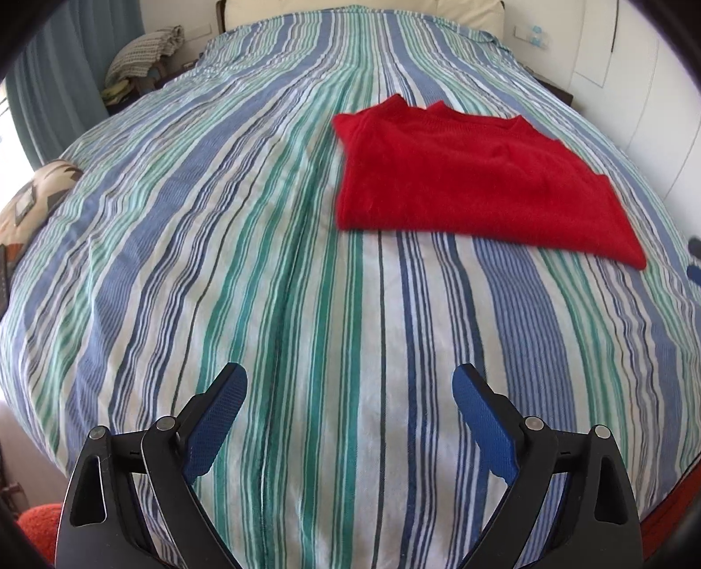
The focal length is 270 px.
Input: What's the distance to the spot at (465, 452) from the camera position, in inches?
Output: about 4.5 inches
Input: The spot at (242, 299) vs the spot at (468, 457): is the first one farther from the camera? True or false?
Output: true
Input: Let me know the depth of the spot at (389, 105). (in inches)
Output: about 10.9 inches
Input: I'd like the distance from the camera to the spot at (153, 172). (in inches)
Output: about 10.7 inches
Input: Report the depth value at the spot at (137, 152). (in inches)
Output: about 12.7 inches
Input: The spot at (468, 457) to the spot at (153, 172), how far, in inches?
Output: about 17.1 inches
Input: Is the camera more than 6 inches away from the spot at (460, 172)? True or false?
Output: true
